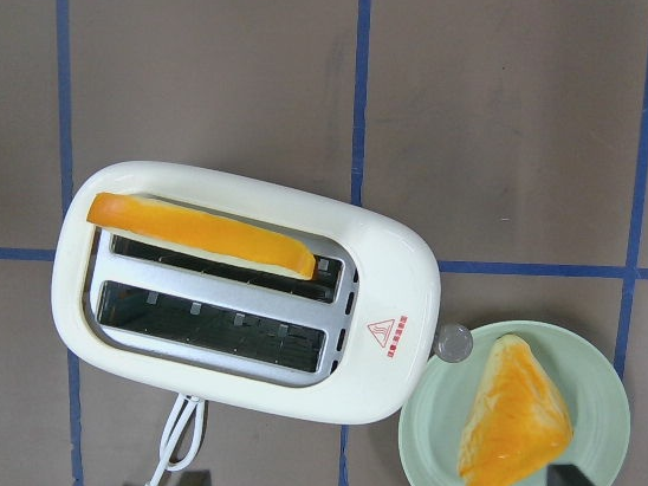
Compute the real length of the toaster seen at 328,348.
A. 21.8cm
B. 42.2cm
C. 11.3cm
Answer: A.
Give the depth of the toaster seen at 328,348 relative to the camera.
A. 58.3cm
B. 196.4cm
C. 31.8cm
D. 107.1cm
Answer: C.
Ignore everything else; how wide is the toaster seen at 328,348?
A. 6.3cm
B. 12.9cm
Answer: B.
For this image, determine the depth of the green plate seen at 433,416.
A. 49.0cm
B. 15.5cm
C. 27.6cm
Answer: A.
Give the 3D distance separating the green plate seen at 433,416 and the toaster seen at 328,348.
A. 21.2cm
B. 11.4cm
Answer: A.
